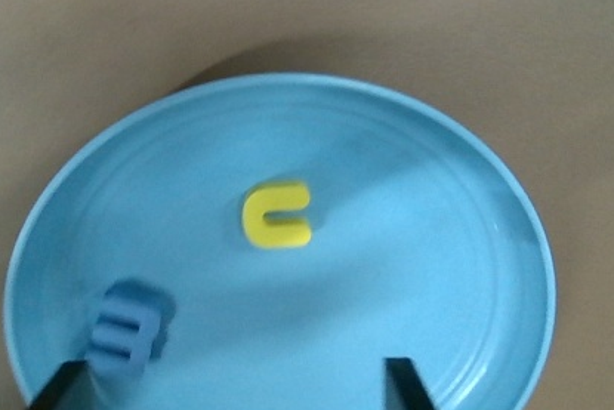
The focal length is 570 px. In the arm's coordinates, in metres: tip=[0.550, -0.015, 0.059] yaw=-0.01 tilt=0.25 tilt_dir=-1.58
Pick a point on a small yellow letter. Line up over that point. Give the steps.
Small yellow letter: at (272, 212)
Going straight down, the gripper lands at: (246, 264)
Error right in the image ≈ 0.011 m
Error up in the image ≈ 0.023 m
Image right, in the arm's axes = (cos(yaw), sin(yaw)) = (cos(-0.01), sin(-0.01)) = (1.000, -0.010)
Image up, in the arm's axes = (-sin(yaw), cos(yaw)) = (0.010, 1.000)
Move = error right * image right + error up * image up = 0.011 * (1.000, -0.010) + 0.023 * (0.010, 1.000) = (0.011, 0.023) m
Target = tip + move = (0.550, -0.015) + (0.011, 0.023) = (0.561, 0.008) m
Length of the move = sqrt(0.011^2 + 0.023^2) = 0.025 m
Lined up before the move (within 0.02 m)? 0.025 >= 0.02, so no
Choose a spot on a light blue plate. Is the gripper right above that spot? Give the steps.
Light blue plate: at (422, 252)
Going straight down, the gripper lands at: (246, 264)
Error right in the image ≈ 0.067 m
Error up in the image ≈ 0.005 m
Image right, in the arm's axes = (cos(yaw), sin(yaw)) = (cos(-0.01), sin(-0.01)) = (1.000, -0.010)
Image up, in the arm's axes = (-sin(yaw), cos(yaw)) = (0.010, 1.000)
Move = error right * image right + error up * image up = 0.067 * (1.000, -0.010) + 0.005 * (0.010, 1.000) = (0.067, 0.004) m
Target = tip + move = (0.550, -0.015) + (0.067, 0.004) = (0.617, -0.011) m
Length of the move = sqrt(0.067^2 + 0.004^2) = 0.067 m
Lined up (within 0.02 m)? 0.067 >= 0.02, so no
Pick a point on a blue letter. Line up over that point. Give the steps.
Blue letter: at (126, 329)
Going straight down, the gripper lands at: (246, 264)
Error right in the image ≈ -0.047 m
Error up in the image ≈ -0.023 m
Image right, in the arm's axes = (cos(yaw), sin(yaw)) = (cos(-0.01), sin(-0.01)) = (1.000, -0.010)
Image up, in the arm's axes = (-sin(yaw), cos(yaw)) = (0.010, 1.000)
Move = error right * image right + error up * image up = -0.047 * (1.000, -0.010) + (-0.023) * (0.010, 1.000) = (-0.047, -0.023) m
Target = tip + move = (0.550, -0.015) + (-0.047, -0.023) = (0.503, -0.038) m
Length of the move = sqrt((-0.047)^2 + (-0.023)^2) = 0.052 m
Lined up before the move (within 0.02 m)? 0.052 >= 0.02, so no
